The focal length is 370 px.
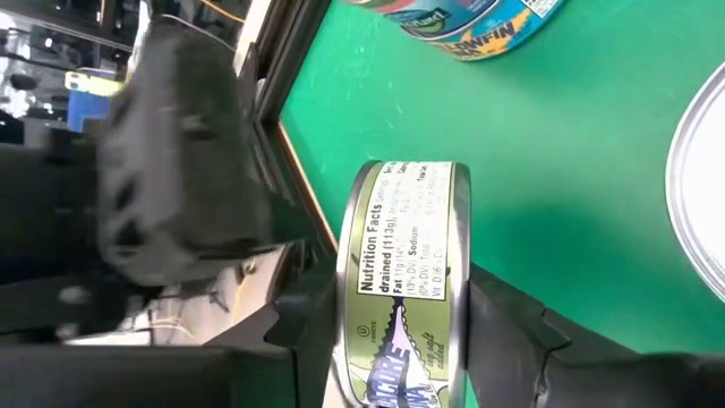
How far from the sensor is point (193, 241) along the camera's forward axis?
0.246ft

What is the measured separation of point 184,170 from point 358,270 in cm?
4.5

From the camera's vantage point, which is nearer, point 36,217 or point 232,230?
point 232,230

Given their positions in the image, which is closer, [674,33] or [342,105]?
[674,33]

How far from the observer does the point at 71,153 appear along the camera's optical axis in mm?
117

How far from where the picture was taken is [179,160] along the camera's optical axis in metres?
0.08

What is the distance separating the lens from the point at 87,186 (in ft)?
0.38

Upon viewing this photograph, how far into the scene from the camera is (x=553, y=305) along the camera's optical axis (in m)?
0.15

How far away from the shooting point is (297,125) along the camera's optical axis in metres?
0.33

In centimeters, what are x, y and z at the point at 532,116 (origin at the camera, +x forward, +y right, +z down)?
(16.3, 7.5, -4.1)

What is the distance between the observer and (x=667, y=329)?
122 mm

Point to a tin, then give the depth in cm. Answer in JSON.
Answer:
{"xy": [402, 285], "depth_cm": 8.8}

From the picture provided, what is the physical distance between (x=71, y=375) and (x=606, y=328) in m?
0.16

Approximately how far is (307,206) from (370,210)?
0.21 metres

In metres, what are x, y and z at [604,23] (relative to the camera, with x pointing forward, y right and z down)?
(0.143, 0.094, -0.073)

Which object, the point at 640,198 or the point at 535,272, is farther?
the point at 535,272

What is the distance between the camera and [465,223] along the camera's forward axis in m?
0.09
